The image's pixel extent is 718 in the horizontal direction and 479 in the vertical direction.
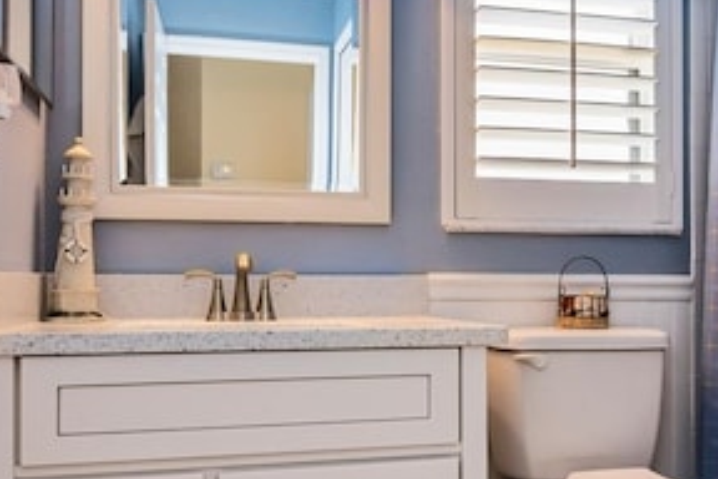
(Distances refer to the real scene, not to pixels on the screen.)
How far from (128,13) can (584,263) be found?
127 cm

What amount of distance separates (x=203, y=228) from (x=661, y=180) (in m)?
1.20

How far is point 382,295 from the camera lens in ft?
6.97

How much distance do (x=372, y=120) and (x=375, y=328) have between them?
709 mm

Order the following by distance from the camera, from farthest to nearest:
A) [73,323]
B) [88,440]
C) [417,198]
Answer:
1. [417,198]
2. [73,323]
3. [88,440]

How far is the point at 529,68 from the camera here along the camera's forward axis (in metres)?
2.20

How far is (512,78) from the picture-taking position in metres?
2.19

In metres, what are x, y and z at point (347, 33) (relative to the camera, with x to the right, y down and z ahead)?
(-0.02, -0.50, 2.14)

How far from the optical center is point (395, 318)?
205cm

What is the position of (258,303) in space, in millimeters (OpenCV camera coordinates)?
(-226, 148, 2039)

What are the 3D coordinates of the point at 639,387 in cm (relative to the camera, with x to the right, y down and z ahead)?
(65, 34, 194)

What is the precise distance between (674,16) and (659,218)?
21.7 inches

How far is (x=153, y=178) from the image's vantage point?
2.08 m

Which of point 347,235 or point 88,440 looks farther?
point 347,235

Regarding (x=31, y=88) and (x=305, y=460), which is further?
(x=31, y=88)

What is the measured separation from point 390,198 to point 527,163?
14.5 inches

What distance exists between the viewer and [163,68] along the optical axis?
2089 mm

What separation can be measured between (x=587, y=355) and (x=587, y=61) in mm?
795

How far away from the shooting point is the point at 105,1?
6.84ft

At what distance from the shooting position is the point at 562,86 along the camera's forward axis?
221 cm

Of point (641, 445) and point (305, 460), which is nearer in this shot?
point (305, 460)

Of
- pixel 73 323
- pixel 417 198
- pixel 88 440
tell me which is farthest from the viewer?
pixel 417 198

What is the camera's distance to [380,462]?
1563 mm
